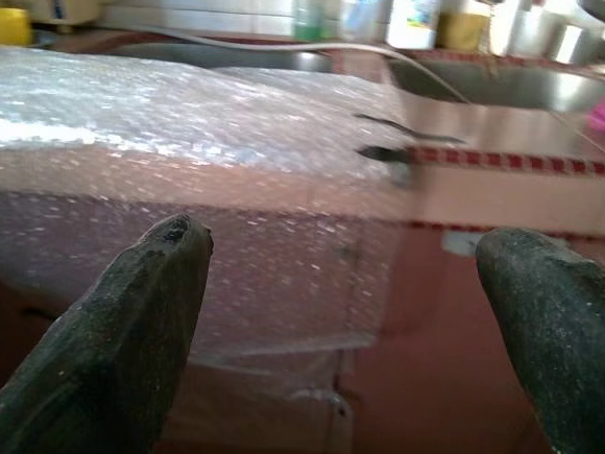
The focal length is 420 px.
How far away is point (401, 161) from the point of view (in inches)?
14.30

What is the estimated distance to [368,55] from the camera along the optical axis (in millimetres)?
733

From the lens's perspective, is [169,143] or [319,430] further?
[319,430]

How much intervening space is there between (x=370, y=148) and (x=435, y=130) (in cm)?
10.7

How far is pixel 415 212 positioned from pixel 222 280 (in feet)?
0.73

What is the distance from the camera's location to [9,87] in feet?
1.35

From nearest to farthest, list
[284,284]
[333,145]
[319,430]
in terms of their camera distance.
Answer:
[333,145] < [284,284] < [319,430]

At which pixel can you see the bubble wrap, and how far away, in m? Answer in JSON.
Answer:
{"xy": [160, 114], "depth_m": 0.387}

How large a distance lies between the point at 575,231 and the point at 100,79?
1.694ft

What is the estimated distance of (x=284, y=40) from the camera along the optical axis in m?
0.81

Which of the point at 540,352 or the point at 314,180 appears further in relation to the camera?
the point at 314,180

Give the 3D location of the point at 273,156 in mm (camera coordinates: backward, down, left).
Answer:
(-367, -63, 25)

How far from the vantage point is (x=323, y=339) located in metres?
0.51

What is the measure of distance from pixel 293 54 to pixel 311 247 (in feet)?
1.66

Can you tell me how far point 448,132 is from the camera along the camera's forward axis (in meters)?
0.43

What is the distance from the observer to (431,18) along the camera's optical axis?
76.5 cm

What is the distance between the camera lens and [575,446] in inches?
2.66

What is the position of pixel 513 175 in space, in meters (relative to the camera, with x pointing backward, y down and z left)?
(-0.384, -0.048, -0.197)
